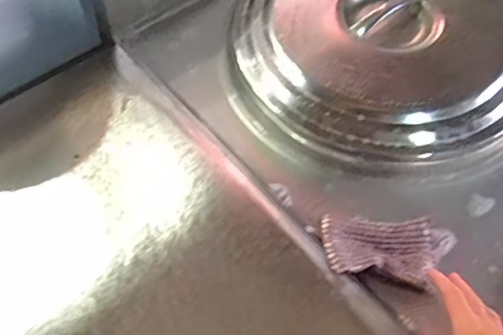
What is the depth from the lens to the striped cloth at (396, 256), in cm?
58.5
